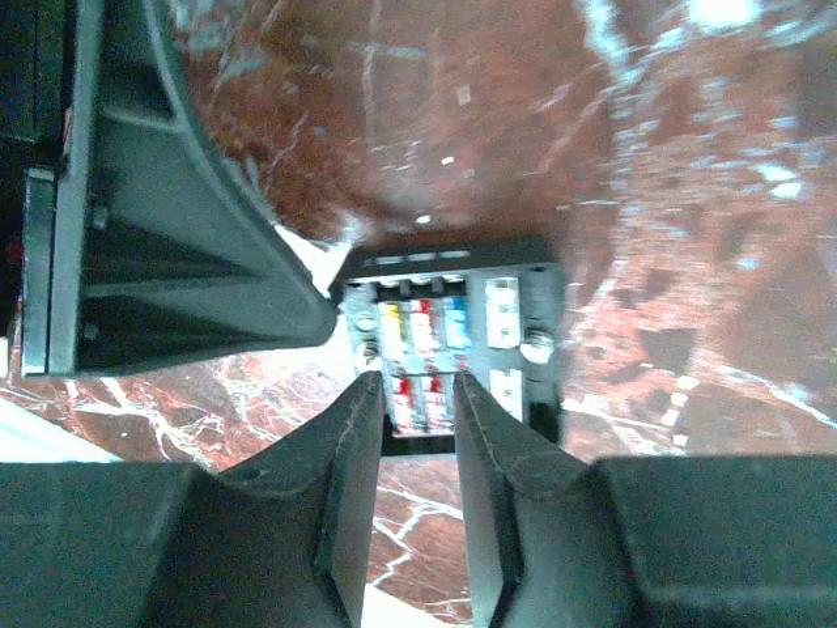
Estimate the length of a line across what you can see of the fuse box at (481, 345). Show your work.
Physical size ≈ 8.3 cm
Edges: (353, 356), (556, 339)
Size in pixels = √((556 − 353)² + (356 − 339)²) = 204 px
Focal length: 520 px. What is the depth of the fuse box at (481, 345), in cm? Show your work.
Distance = focal length × physical size ÷ size in pixels = 520 × 8.3 ÷ 204 = 21.2 cm
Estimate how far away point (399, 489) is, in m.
0.272
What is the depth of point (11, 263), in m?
0.111
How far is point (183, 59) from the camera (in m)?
0.184
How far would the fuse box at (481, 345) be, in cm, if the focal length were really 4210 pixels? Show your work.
Distance = focal length × physical size ÷ size in pixels = 4210 × 8.3 ÷ 204 = 171.3 cm
